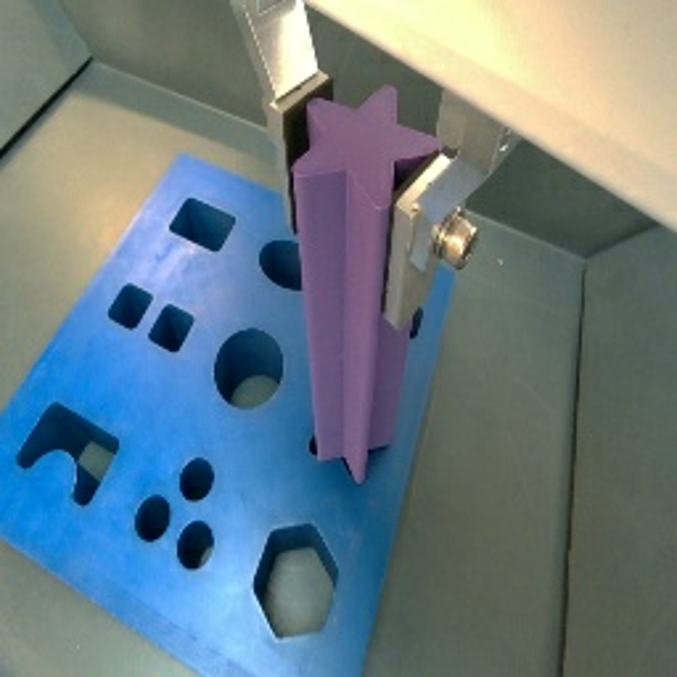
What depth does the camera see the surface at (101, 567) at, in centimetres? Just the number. 21.1
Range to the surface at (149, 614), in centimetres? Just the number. 20.3
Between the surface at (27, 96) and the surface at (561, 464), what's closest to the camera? surface at (561, 464)
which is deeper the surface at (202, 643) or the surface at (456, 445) surface at (456, 445)
